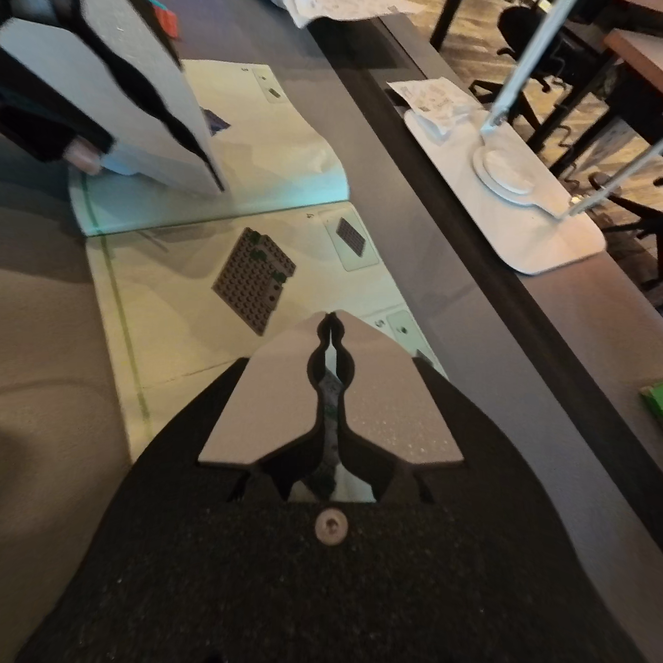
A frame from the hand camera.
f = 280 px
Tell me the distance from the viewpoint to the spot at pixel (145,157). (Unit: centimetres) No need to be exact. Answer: The camera is 14 centimetres from the spot at pixel (145,157).
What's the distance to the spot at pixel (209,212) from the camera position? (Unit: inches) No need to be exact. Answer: 7 inches or so.
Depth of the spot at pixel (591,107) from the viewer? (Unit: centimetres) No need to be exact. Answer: Around 255 centimetres.
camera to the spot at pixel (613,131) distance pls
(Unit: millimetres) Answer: The spot at pixel (613,131) sits about 1464 millimetres away.
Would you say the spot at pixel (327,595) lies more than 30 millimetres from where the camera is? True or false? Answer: True
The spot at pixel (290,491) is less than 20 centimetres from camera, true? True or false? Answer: True
